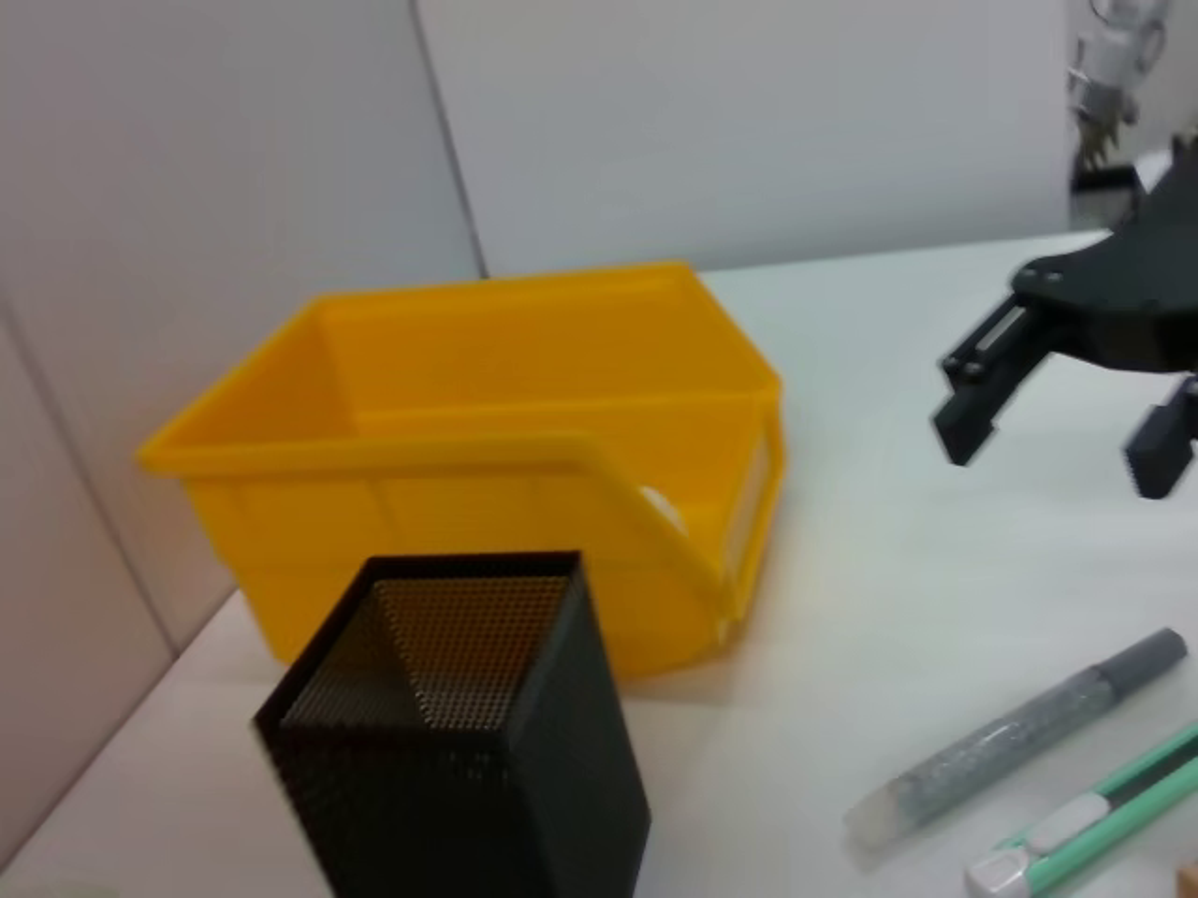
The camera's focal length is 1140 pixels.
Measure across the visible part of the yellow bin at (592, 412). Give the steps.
Actual size ≈ 23.7 cm
Opposite edges: (199, 513), (784, 456)
Apparent size = √((784 - 199)² + (513 - 456)²) = 588 px
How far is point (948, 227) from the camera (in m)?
0.74
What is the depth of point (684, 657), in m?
0.42
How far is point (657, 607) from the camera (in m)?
0.41
